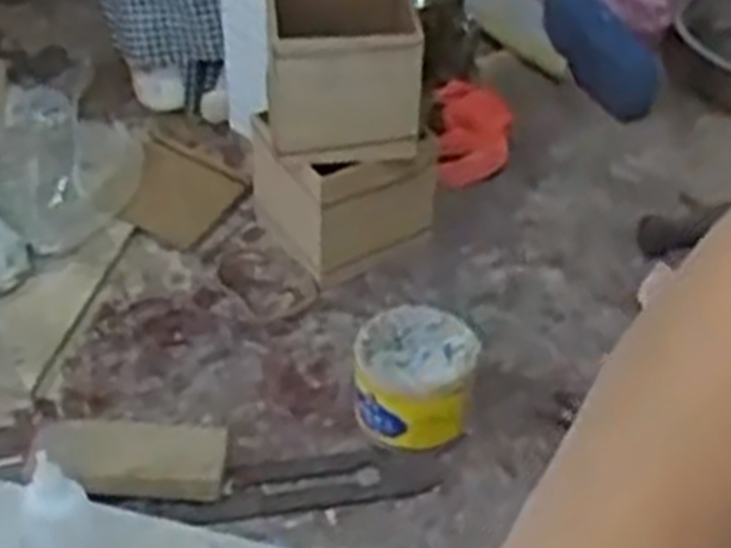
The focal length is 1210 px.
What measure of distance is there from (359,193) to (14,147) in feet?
0.892

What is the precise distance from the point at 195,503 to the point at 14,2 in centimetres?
61.7

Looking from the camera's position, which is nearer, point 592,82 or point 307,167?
point 307,167

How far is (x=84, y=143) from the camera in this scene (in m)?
0.939

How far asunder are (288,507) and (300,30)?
0.983 feet

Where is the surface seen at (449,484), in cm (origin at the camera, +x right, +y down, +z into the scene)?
(5.2, 12.8, 74.4)

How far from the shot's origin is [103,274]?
894 mm

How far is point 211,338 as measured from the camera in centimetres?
84.3

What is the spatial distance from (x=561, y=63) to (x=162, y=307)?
0.469m

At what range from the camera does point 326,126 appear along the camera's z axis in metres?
0.811

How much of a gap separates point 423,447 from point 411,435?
0.012m

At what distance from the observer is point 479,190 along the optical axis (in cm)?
97.0

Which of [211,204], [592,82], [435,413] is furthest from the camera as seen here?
[592,82]

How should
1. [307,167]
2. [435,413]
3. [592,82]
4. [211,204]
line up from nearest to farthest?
[435,413] < [307,167] < [211,204] < [592,82]

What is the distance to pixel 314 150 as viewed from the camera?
2.706ft

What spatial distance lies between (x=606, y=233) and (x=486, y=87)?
191 mm

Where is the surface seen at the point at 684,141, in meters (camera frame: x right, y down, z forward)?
(0.273, -0.113, 1.028)

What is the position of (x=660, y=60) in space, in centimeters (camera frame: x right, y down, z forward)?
(26.5, -19.2, 107.7)

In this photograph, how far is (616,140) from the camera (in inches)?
40.50

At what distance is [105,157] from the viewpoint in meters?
0.956

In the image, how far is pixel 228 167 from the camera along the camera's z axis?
99.8 cm

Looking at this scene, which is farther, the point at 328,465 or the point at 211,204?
the point at 211,204
